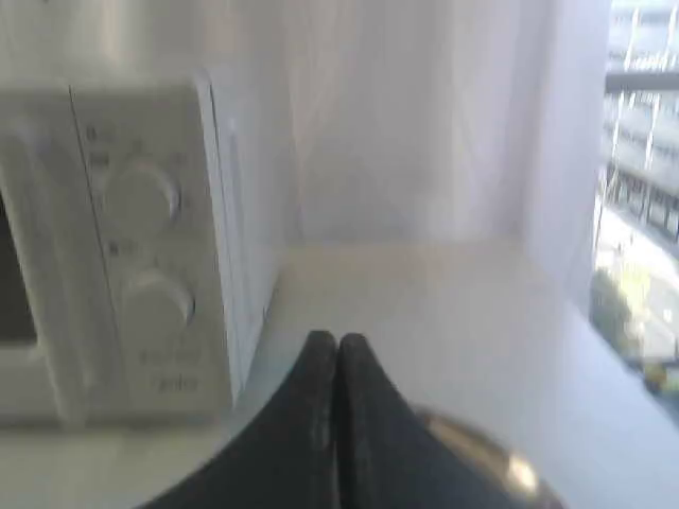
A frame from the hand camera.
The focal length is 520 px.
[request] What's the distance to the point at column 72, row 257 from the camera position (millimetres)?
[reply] Roughly 360 millimetres from the viewpoint.
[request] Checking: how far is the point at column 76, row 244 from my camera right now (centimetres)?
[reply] Estimated at 35.8 centimetres.
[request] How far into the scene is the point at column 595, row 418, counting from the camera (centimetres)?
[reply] Around 38.2 centimetres.
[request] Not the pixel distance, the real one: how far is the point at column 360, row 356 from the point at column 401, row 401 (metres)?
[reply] I'd say 0.016 metres.
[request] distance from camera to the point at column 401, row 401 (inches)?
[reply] About 3.5 inches from the camera.
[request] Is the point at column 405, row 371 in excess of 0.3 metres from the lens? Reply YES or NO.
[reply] YES
